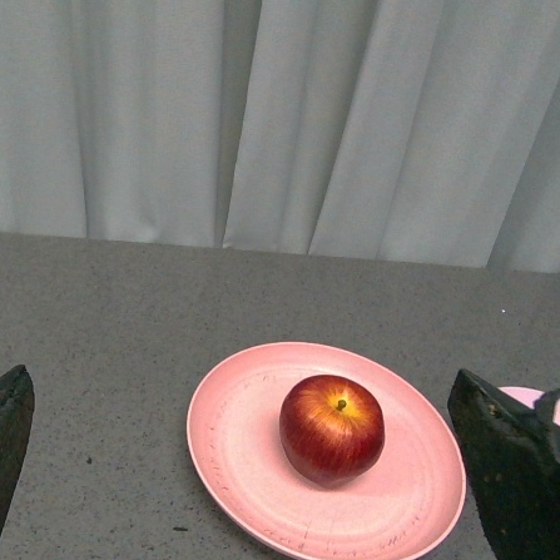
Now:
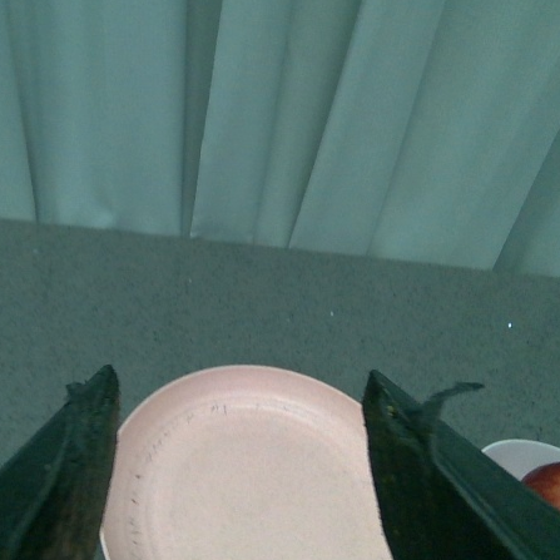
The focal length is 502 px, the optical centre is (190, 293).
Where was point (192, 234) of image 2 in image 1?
[224, 245]
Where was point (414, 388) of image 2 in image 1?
[427, 361]
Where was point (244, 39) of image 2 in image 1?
[271, 79]
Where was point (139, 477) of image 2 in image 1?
[213, 429]
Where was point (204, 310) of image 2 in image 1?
[244, 305]
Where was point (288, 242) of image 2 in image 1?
[308, 249]
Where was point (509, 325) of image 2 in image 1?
[503, 310]
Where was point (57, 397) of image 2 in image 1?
[133, 374]
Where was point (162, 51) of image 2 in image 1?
[202, 91]
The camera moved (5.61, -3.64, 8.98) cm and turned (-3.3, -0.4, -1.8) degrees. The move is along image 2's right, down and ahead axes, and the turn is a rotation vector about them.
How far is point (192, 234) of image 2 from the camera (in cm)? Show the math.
Same point in image 1: (224, 245)
Lens distortion: small
Corrected for the turn = (224, 245) rotated by (3.3, 0.4, 1.8) degrees = (230, 217)
Parallax in x = 230 − 192 = 38 px
Pixels from centre = 230 − 190 = 40 px
Depth = (focal length × move right − pixels from centre × move ahead) / parallax = (502 × 5.61 − 40 × 8.98) / 38 = (2816.22 − 359.2) / 38 = 2457.02 / 38 = 64.7 cm
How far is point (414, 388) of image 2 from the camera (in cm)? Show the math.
Same point in image 1: (427, 361)
Lens distortion: small
Corrected for the turn = (427, 361) rotated by (3.3, 0.4, 1.8) degrees = (428, 339)
Parallax in y = 339 − 388 = -49 px
Pixels from centre = 339 − 293 = 46 px
Depth = (focal length × move down − pixels from centre × move ahead) / parallax = (502 × (-3.64) − 46 × 8.98) / (-49) = (-1827.28 − 413.08) / (-49) = -2240.36 / (-49) = 45.7 cm
